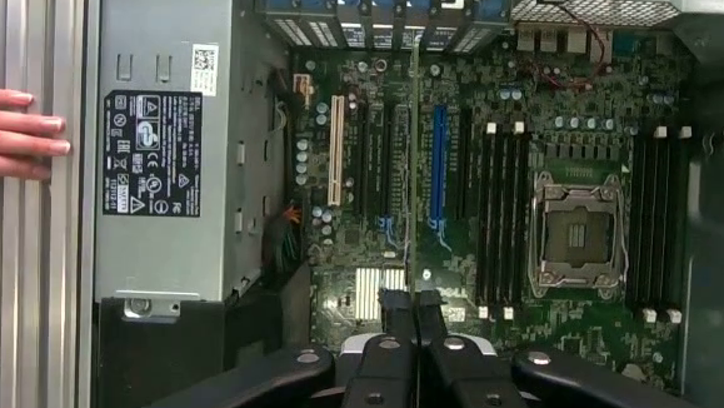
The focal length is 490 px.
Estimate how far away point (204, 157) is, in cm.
25.2
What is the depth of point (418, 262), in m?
0.400
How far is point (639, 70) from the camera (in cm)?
40.0
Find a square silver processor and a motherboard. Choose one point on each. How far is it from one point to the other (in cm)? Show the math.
Square silver processor: pixel (579, 220), depth ≈ 39.9 cm
Motherboard: pixel (507, 178), depth ≈ 39.8 cm
Difference across the image ≈ 6.9 cm
Depth difference = 39.9 - 39.8 = 0.1 cm
Total distance = sqrt(difference across the image^2 + depth difference^2) = sqrt(6.9^2 + 0.1^2) = 6.9 cm
